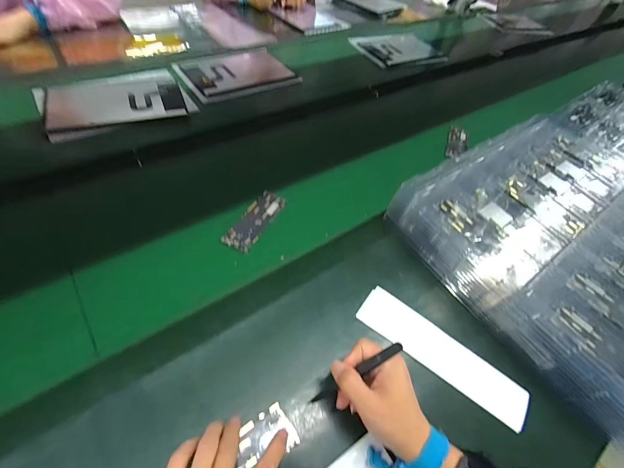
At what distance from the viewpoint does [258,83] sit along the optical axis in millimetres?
771

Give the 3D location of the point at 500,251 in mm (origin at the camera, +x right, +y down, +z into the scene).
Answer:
(256, 24, 422)

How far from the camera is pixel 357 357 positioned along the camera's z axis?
319 millimetres

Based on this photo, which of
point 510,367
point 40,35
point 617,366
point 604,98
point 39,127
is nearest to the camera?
point 617,366

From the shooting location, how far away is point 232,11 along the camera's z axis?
1166 millimetres

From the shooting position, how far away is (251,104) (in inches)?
28.48

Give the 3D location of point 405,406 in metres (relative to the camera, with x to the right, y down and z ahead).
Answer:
(0.087, 0.162, 0.291)

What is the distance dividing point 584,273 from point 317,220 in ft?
1.229

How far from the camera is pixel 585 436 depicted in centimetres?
36.1

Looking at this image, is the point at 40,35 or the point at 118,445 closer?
the point at 118,445

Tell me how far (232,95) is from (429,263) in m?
0.573

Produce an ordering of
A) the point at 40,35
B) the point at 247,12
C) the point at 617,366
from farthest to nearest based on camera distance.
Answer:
1. the point at 247,12
2. the point at 40,35
3. the point at 617,366

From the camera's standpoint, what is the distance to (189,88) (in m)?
0.699

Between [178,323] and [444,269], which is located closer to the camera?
[178,323]

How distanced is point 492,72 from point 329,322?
2.190 meters

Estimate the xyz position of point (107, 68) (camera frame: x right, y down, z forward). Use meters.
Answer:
(-0.633, -0.511, 0.961)

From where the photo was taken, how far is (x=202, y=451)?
10.28 inches

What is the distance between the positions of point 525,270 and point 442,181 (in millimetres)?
170

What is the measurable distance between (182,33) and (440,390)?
1.086 meters

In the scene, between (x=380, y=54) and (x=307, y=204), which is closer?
(x=307, y=204)

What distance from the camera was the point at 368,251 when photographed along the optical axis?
0.475 m

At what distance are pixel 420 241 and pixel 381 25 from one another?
1.128 m

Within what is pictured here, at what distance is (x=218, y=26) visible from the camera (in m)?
1.246
